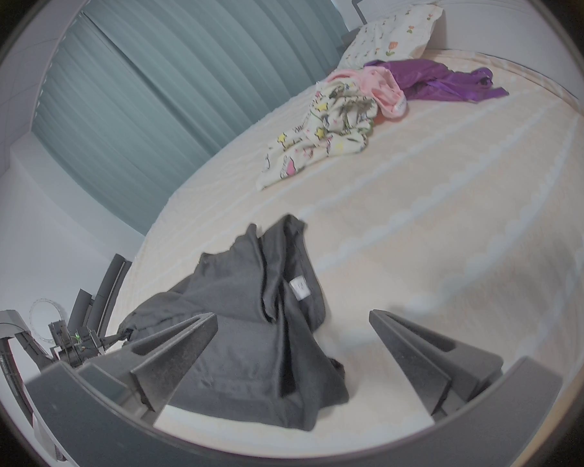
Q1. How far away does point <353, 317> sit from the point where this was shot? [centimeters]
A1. 12.5 centimeters.

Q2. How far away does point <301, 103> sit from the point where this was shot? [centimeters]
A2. 66.7 centimeters.

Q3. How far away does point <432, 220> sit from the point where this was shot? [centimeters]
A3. 12.8 centimeters.

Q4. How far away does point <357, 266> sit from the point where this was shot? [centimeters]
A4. 14.7 centimeters.

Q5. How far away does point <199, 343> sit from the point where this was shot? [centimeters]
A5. 6.6 centimeters.

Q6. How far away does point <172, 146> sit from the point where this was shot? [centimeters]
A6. 127.0 centimeters.

